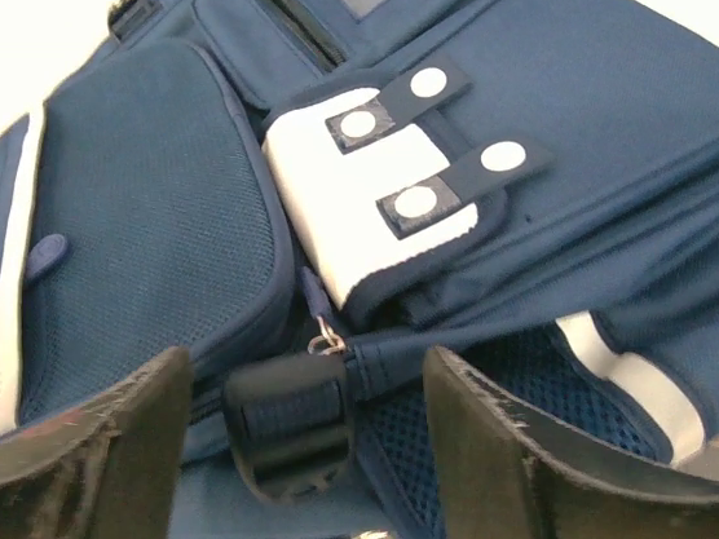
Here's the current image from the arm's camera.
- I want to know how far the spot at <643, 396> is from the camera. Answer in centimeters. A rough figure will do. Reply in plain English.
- Measured from the camera, the spot at <643, 396> is 16 centimeters away.
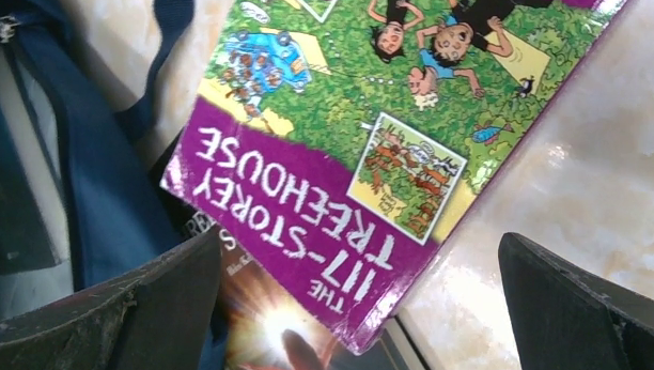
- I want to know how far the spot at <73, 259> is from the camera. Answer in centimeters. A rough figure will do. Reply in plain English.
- Measured from the camera, the spot at <73, 259> is 26 centimeters away.
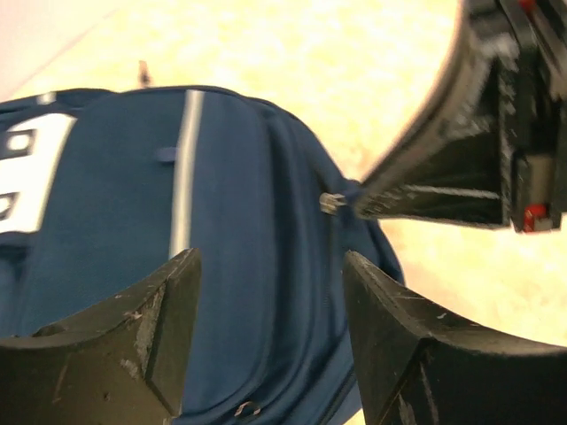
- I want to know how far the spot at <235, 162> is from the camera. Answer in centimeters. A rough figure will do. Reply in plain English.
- Measured from the camera, the spot at <235, 162> is 26 centimeters away.
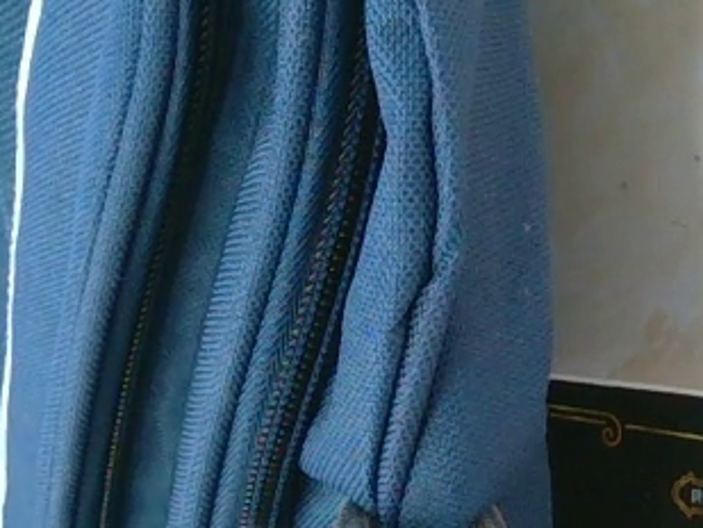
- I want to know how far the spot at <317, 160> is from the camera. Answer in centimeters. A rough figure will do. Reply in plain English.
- Measured from the camera, the spot at <317, 160> is 14 centimeters away.
